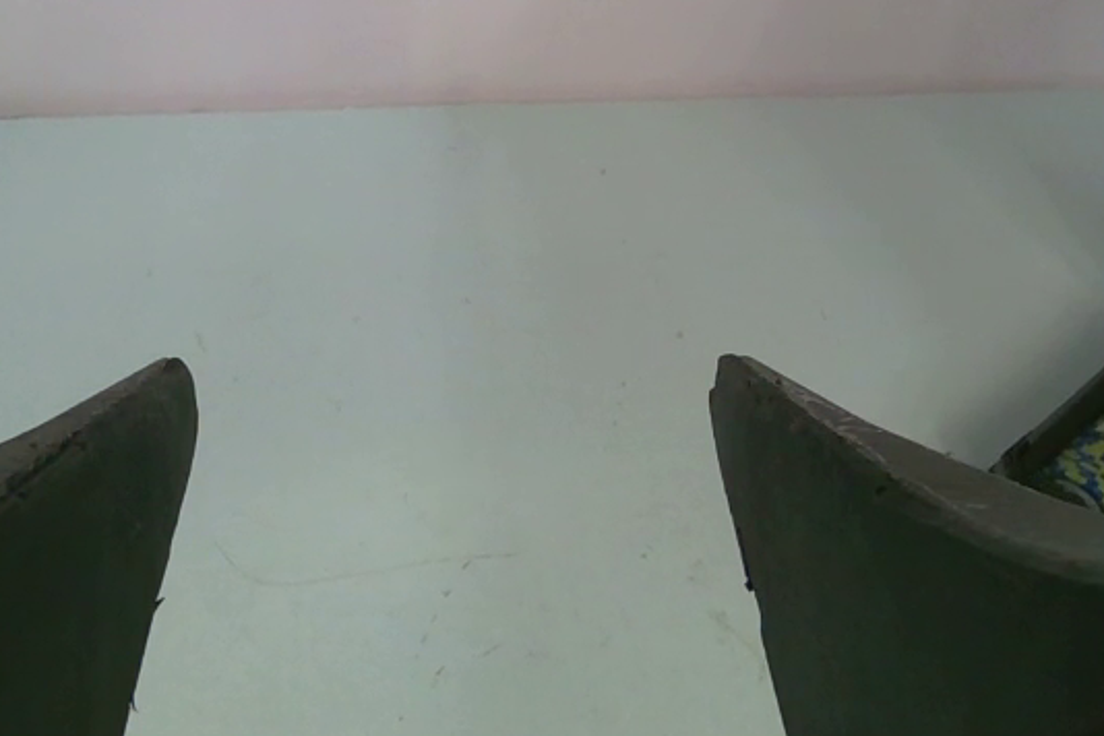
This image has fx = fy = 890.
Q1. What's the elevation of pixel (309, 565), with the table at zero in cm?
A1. 0.0 cm.

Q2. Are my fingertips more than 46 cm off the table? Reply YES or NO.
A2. NO.

